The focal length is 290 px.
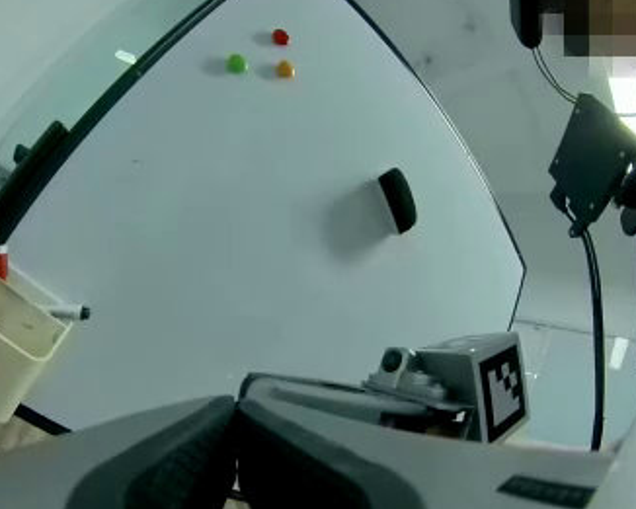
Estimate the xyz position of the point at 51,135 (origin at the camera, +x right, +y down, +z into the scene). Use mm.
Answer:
(-283, -135, 223)

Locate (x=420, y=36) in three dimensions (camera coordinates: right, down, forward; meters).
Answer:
(0.928, -1.760, 2.137)

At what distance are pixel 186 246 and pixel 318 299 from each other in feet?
0.708

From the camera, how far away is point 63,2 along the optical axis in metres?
0.450

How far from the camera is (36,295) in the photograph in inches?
8.84

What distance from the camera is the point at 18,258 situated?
21.5cm

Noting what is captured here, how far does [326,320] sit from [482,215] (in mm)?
560

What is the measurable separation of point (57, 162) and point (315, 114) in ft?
1.216

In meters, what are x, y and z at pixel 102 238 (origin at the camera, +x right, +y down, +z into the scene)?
(-0.240, -0.018, 0.273)

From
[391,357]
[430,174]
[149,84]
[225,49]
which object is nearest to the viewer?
[391,357]

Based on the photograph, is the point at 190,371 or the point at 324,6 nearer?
the point at 190,371

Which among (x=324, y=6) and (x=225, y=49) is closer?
(x=225, y=49)

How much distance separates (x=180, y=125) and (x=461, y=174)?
2.105 ft

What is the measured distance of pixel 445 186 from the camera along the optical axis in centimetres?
65.7

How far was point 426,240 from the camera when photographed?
0.609m

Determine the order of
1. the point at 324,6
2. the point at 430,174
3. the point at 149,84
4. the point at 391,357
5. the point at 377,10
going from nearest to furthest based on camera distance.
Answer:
the point at 391,357
the point at 149,84
the point at 324,6
the point at 430,174
the point at 377,10

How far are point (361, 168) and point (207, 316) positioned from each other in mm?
346

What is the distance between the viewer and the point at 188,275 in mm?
334

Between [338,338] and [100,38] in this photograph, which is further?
[100,38]

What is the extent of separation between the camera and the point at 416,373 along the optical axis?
0.629ft

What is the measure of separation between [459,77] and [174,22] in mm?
2338

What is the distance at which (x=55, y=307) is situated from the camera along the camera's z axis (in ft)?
0.729

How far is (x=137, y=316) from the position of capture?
0.298 meters
